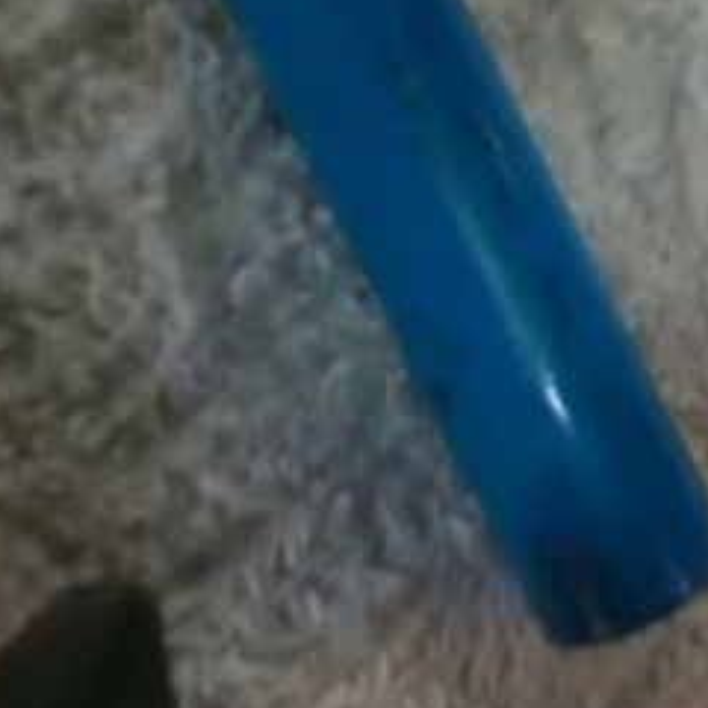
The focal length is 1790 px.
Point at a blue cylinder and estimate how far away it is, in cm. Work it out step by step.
Pixel: (387, 87)
Endpoints: (385, 311), (570, 219)
Size in pixels = √((570 - 385)² + (311 - 219)²) = 207 px
Actual size ≈ 1.7 cm
Distance = focal length × actual size / size in pixels = 1790 × 1.7 / 207 = 14.7 cm
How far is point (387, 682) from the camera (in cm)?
15.6
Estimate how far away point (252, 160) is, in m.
0.155
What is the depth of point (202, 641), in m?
0.152
